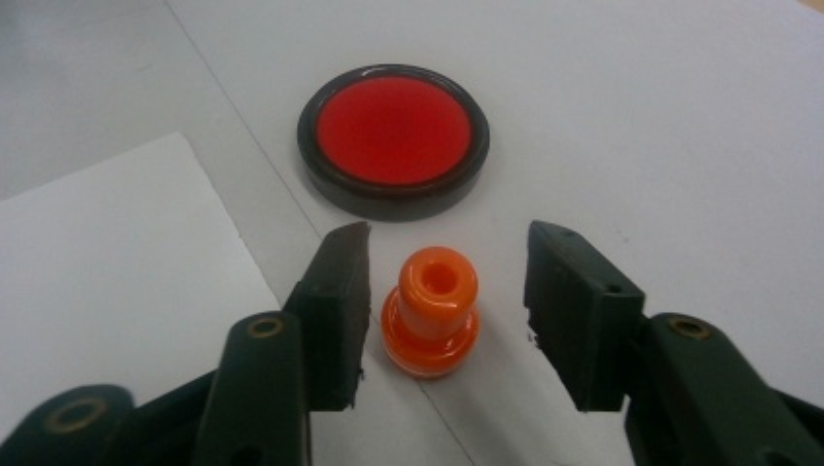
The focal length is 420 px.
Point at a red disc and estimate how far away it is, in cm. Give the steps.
Location: (393, 131)
Opposite edges: (317, 130), (469, 130)
Span in pixels = 469 - 317 = 152 px
Actual span ≈ 5.4 cm
Distance from the camera = focal length × actual span / span in pixels = 420 × 5.4 / 152 = 14.9 cm
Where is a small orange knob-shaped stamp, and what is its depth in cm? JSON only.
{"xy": [430, 325], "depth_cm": 9.5}
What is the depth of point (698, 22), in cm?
22.1
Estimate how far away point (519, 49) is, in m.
0.20
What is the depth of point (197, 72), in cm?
18.2
